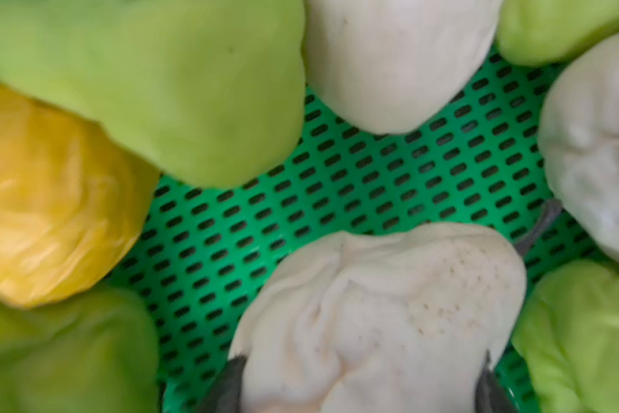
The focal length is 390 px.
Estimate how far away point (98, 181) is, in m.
0.107
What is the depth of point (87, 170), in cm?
10.5
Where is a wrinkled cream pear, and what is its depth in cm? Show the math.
Pixel: (378, 284)
Opposite edges: (247, 359), (498, 359)
Span in pixels = 498 − 247 = 251 px
Real span ≈ 5.5 cm
Distance = focal length × real span / span in pixels = 390 × 5.5 / 251 = 8.5 cm
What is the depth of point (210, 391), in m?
0.080
